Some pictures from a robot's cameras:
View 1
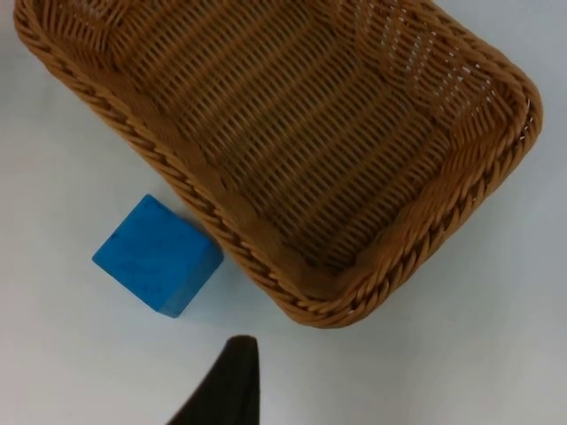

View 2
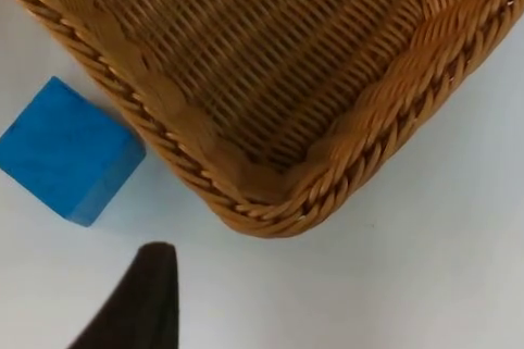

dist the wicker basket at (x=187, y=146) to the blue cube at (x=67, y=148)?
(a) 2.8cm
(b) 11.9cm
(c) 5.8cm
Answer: c
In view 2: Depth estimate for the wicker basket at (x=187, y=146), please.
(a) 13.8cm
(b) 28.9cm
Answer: b
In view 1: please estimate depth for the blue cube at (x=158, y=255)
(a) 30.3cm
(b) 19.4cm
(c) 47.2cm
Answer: a
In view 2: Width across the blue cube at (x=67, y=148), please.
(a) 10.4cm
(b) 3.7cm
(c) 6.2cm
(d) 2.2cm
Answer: c
